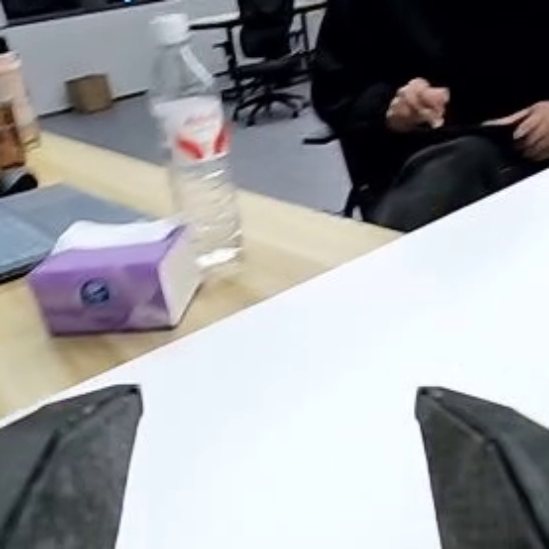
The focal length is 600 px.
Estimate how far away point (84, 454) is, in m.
0.078
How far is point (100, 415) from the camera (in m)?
0.084
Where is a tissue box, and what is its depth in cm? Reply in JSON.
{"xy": [131, 288], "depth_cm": 48.5}
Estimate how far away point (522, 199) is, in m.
0.602
